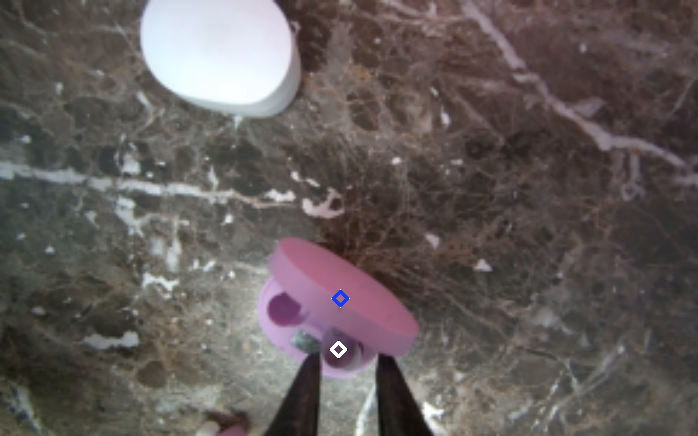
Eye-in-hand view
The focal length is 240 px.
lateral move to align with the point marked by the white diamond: Left 2mm
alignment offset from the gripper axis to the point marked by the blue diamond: Left 1mm / up 36mm
